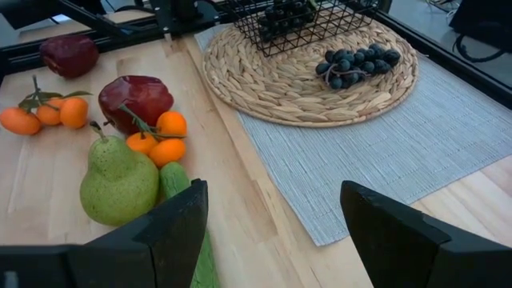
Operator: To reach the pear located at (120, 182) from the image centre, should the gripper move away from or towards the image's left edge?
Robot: towards
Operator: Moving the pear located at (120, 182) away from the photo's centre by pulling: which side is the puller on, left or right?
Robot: left
